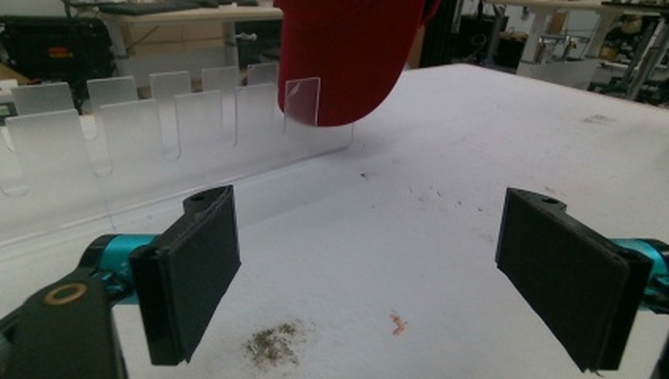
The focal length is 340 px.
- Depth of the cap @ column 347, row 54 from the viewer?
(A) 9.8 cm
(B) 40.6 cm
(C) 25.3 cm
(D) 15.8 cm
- (C)
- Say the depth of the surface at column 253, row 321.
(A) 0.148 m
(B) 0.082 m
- (A)
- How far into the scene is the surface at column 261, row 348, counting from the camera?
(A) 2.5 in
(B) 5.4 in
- (B)
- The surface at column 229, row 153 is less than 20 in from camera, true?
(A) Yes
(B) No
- (A)
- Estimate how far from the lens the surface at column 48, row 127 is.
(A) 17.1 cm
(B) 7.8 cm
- (A)
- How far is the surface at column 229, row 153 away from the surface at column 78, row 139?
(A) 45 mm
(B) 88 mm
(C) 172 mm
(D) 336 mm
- (B)
